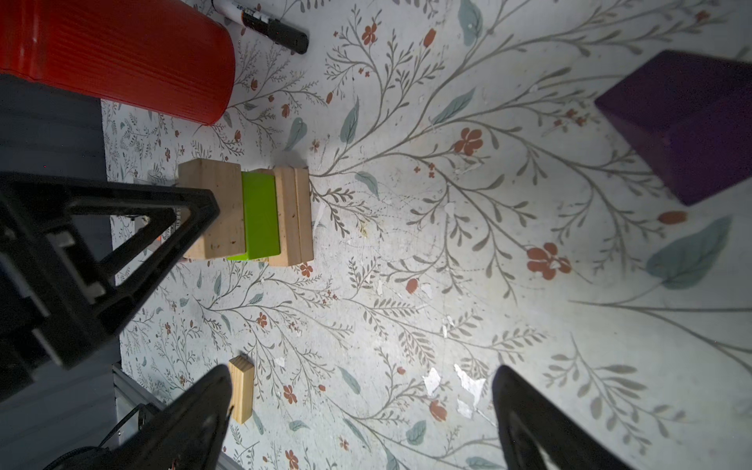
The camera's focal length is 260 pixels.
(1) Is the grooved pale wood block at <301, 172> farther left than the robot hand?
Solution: Yep
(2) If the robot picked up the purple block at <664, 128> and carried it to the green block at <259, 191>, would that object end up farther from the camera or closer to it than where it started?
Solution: Farther
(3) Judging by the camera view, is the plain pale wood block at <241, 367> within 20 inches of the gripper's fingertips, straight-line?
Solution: Yep
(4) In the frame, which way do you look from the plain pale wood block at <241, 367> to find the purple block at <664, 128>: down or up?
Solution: Up
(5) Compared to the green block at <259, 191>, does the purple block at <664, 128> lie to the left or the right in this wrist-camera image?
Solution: Right
